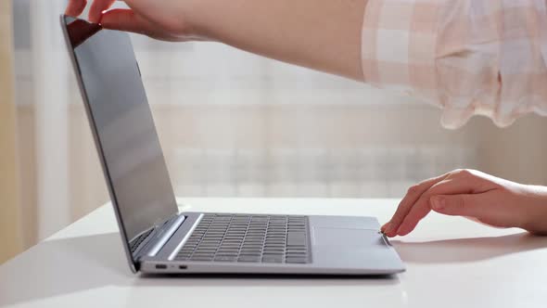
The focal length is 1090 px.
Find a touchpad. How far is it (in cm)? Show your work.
Position in the image: (343, 237)
Endpoints: (313, 236), (378, 237)
Size in pixels = √((378 - 313)² + (237 - 236)²) = 65 px
Actual size ≈ 5.7 cm
Depth = focal length × actual size / size in pixels = 1090 × 5.7 / 65 = 95.6 cm
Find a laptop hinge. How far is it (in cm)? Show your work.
Position in the image: (163, 237)
Endpoints: (141, 255), (184, 215)
Size in pixels = √((184 - 141)² + (255 - 215)²) = 59 px
Actual size ≈ 5.0 cm
Depth = focal length × actual size / size in pixels = 1090 × 5.0 / 59 = 92.4 cm
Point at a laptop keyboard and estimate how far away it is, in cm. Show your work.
Position in the image: (248, 239)
Endpoints: (184, 243), (307, 237)
Size in pixels = √((307 - 184)² + (243 - 237)²) = 123 px
Actual size ≈ 10.4 cm
Depth = focal length × actual size / size in pixels = 1090 × 10.4 / 123 = 92.2 cm
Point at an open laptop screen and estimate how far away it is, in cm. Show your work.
Position in the image: (121, 126)
Endpoints: (92, 24), (151, 224)
Size in pixels = √((151 - 92)² + (224 - 24)²) = 209 px
Actual size ≈ 18.1 cm
Depth = focal length × actual size / size in pixels = 1090 × 18.1 / 209 = 94.4 cm
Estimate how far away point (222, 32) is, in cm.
86.4
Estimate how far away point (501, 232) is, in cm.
103.5
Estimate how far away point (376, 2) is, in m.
0.807
